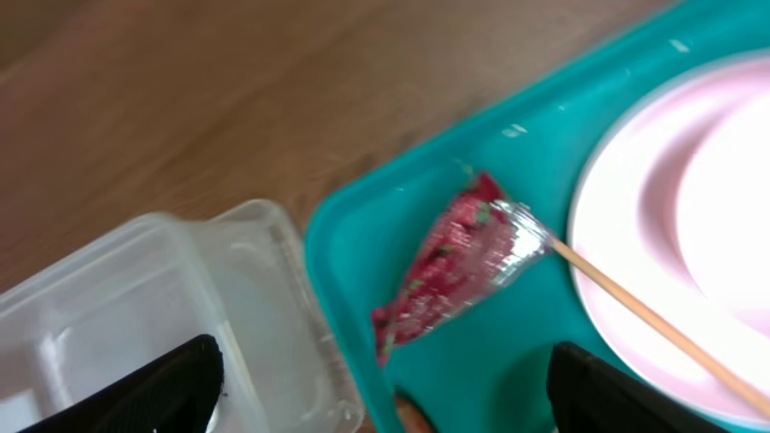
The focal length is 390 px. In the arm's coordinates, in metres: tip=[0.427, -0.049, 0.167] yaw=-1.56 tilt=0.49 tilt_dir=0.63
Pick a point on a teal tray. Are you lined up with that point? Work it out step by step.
Teal tray: at (469, 371)
Where the gripper would land: (453, 266)
Offset right in the image ≈ 0.007 m
Offset up in the image ≈ -0.077 m
Image right, in the arm's axes = (cos(yaw), sin(yaw)) = (cos(-1.56), sin(-1.56)) = (0.011, -1.000)
Image up, in the arm's axes = (-sin(yaw), cos(yaw)) = (1.000, 0.011)
Move = offset right * image right + offset up * image up = 0.007 * (0.011, -1.000) + (-0.077) * (1.000, 0.011) = (-0.077, -0.008) m
Goal = tip + move = (0.427, -0.049) + (-0.077, -0.008) = (0.350, -0.057) m
Distance to move = sqrt((-0.077)^2 + (-0.008)^2) = 0.077 m
Lined up (within 0.02 m)? 0.077 >= 0.02, so no
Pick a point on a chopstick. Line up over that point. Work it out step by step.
Chopstick: at (734, 383)
Where the gripper would land: (453, 266)
Offset right in the image ≈ 0.139 m
Offset up in the image ≈ -0.052 m
Image right, in the arm's axes = (cos(yaw), sin(yaw)) = (cos(-1.56), sin(-1.56)) = (0.011, -1.000)
Image up, in the arm's axes = (-sin(yaw), cos(yaw)) = (1.000, 0.011)
Move = offset right * image right + offset up * image up = 0.139 * (0.011, -1.000) + (-0.052) * (1.000, 0.011) = (-0.050, -0.140) m
Goal = tip + move = (0.427, -0.049) + (-0.050, -0.140) = (0.377, -0.189) m
Distance to move = sqrt((-0.050)^2 + (-0.140)^2) = 0.149 m
Lined up to begin with (within 0.02 m)? 0.149 >= 0.02, so no
